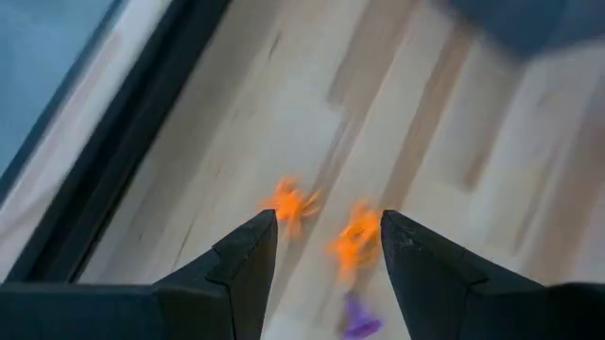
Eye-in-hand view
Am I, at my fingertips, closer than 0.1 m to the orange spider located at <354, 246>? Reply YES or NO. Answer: YES
